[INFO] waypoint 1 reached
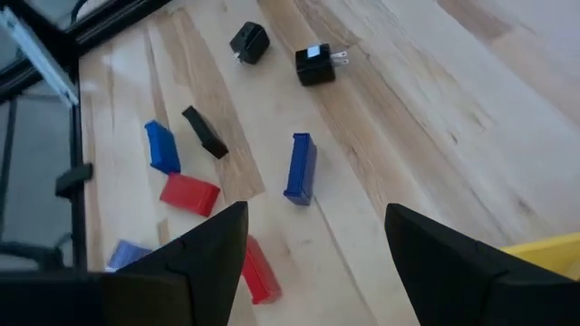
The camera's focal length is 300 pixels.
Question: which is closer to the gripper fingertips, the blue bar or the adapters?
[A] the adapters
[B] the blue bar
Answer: [B] the blue bar

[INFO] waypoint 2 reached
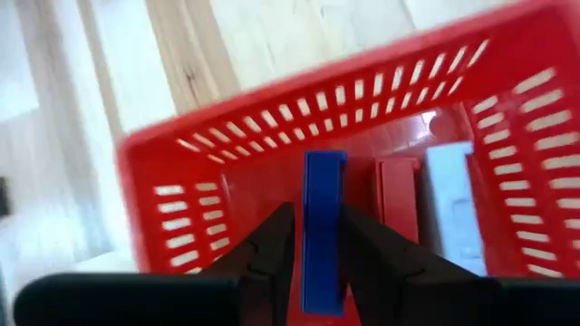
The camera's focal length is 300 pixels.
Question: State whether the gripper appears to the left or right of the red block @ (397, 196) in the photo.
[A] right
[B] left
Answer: [B] left

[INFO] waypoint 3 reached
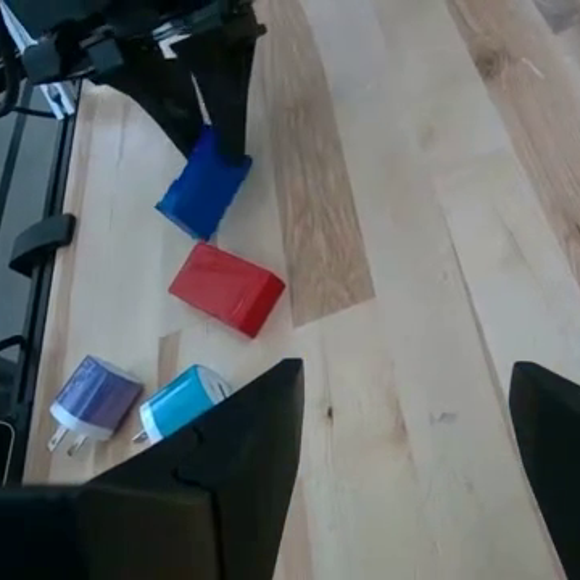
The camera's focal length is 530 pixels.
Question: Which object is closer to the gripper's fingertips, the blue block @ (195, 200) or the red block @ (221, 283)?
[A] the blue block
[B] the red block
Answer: [B] the red block

